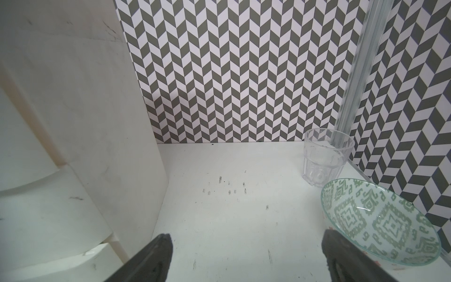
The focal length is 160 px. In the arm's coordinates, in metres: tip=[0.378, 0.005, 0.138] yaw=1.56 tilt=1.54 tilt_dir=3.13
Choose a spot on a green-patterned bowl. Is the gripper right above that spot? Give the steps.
Green-patterned bowl: pixel (379, 221)
Going straight down, the gripper lands: below the picture
Gap right in the picture ≈ 0.200 m
Gap up in the picture ≈ 0.089 m
Picture right, in the arm's axes = (cos(yaw), sin(yaw)) = (cos(1.56), sin(1.56)) = (0.011, 1.000)
Picture up, in the arm's axes = (-sin(yaw), cos(yaw)) = (-1.000, 0.011)
Move = gap right × picture right + gap up × picture up = 0.200 × (0.011, 1.000) + 0.089 × (-1.000, 0.011) = (-0.087, 0.201) m
Target = tip + move = (0.378, 0.005) + (-0.087, 0.201) = (0.291, 0.206) m
Distance to move = √((-0.087)² + 0.201²) = 0.219 m
Lined up (within 0.02 m)? 0.219 ≥ 0.02, so no
